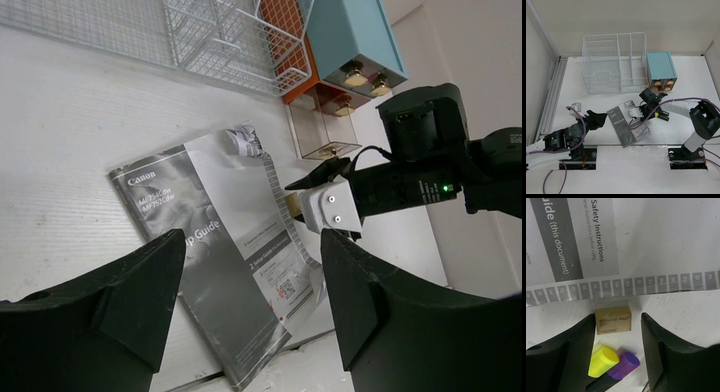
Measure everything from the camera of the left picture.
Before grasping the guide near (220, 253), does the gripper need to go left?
Yes
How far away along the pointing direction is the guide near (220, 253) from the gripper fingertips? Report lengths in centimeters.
The guide near (220, 253) is 9.8 centimeters ahead.
